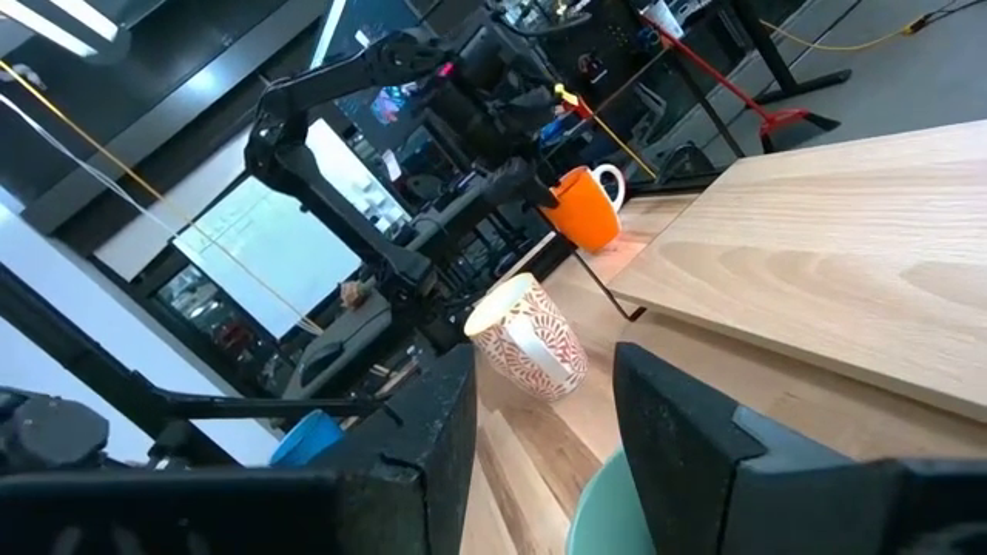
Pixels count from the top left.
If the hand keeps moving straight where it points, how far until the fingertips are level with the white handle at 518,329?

30.1 cm

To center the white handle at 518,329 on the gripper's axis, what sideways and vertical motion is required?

right: 0.1 cm; down: 13.9 cm

